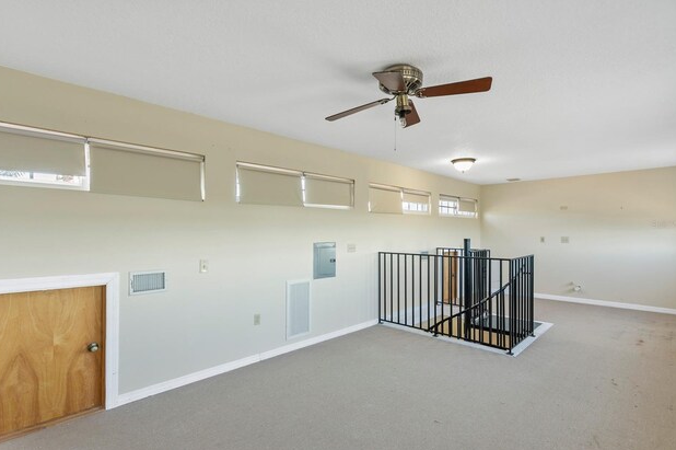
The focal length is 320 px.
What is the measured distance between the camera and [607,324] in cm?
499

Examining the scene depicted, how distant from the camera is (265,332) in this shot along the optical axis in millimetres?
3725

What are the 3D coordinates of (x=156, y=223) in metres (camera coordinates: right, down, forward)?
(-1.65, -0.01, 2.98)

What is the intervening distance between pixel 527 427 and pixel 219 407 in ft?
7.93

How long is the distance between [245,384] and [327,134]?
2.81 metres

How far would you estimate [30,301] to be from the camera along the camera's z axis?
2447 millimetres

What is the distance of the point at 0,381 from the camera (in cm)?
233

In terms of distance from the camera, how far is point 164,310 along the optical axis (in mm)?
3009

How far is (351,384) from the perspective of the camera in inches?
122

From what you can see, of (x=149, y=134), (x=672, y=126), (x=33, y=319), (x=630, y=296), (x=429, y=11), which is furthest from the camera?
(x=630, y=296)

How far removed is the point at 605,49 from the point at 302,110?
2.30 meters

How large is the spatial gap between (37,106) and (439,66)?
2.97 metres

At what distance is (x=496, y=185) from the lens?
25.6 feet

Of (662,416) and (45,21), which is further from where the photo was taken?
(662,416)

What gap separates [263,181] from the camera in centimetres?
378

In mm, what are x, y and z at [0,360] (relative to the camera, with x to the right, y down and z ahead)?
(-2409, 969, 2340)

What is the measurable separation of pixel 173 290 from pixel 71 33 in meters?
2.08

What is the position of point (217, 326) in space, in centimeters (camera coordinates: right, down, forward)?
(-124, 105, 335)

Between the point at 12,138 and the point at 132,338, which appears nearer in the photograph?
the point at 12,138

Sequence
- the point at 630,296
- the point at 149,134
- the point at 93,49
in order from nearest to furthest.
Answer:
the point at 93,49 → the point at 149,134 → the point at 630,296

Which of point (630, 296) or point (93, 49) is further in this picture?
point (630, 296)

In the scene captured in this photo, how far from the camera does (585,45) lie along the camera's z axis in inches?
78.5

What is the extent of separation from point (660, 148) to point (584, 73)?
3.30m
